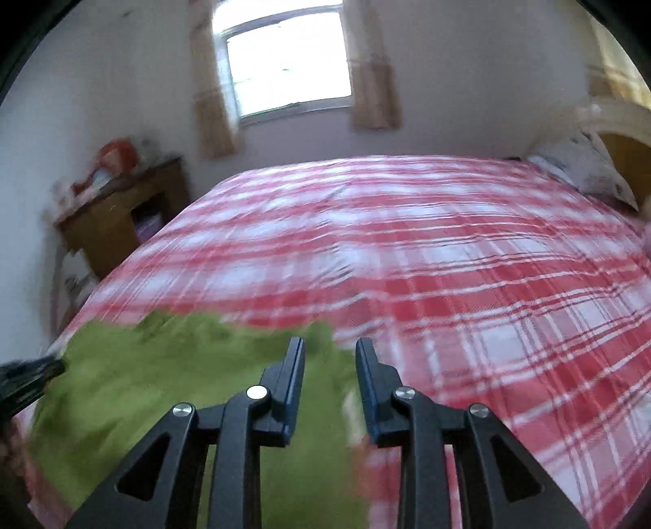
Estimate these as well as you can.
### Is the point at x=340, y=66 in front of the point at x=338, y=274, as seen from the camera?
No

### From where the camera stands, is the point at x=216, y=232 or the point at x=481, y=136 closer? Answer in a sentence.
The point at x=216, y=232 sits closer.

### Is the point at x=153, y=184 further away from the camera than the point at x=444, y=373?
Yes

### Please report the distance between the lens and the point at x=403, y=243. (in inches) Tell me briefly.
About 14.7 inches.

### Any idea how far the point at x=403, y=243 is from the point at x=338, y=274? (in inches) Tell me briefly.
Somewhere around 4.9 inches.

### Tell me the distance between the point at x=481, y=136 and the point at x=340, y=66. (in inches) Tell me briefly.
51.0 inches

